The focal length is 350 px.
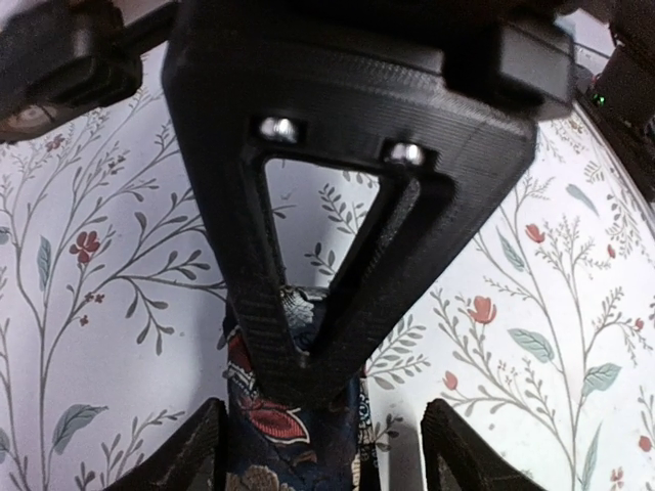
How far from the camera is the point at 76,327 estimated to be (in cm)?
10.6

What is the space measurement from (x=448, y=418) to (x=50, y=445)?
12.9cm

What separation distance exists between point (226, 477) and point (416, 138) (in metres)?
0.094

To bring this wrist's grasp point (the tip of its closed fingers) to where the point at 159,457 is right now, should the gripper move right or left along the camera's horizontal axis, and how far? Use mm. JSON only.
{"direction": "left", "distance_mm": 36}

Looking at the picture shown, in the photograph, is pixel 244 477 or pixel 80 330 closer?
pixel 244 477

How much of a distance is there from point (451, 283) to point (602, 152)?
7.69 inches

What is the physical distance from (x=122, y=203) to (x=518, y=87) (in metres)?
0.154

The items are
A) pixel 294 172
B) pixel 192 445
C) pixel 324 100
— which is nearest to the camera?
pixel 324 100

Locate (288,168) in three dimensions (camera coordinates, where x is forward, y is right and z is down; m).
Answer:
(0.157, -0.017, -0.033)

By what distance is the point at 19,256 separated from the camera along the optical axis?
0.118 metres

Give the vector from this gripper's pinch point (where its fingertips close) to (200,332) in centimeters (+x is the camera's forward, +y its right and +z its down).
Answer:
(1.8, -4.3, -2.0)

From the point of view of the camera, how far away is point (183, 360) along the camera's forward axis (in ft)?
0.346

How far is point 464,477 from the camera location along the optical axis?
0.201 feet

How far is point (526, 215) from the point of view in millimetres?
156

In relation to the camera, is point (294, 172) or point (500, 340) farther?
point (294, 172)

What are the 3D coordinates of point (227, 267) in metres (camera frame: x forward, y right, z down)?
(0.064, -0.018, 0.005)

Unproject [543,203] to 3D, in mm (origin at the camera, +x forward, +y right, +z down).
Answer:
(162, 118, -20)

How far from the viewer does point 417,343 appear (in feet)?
0.381

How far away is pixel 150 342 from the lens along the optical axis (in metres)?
0.107

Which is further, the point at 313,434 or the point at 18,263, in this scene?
the point at 18,263

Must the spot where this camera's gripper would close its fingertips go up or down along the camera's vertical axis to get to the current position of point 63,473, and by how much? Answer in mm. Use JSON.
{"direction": "down", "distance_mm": 26}

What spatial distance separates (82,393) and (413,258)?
11.6 cm

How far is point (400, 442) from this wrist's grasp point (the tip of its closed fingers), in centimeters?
2.7

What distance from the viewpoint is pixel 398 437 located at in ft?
0.319

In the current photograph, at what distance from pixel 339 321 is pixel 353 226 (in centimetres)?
7.2

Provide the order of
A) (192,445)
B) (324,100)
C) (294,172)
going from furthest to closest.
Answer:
(294,172)
(192,445)
(324,100)

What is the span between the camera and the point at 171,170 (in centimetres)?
15.2
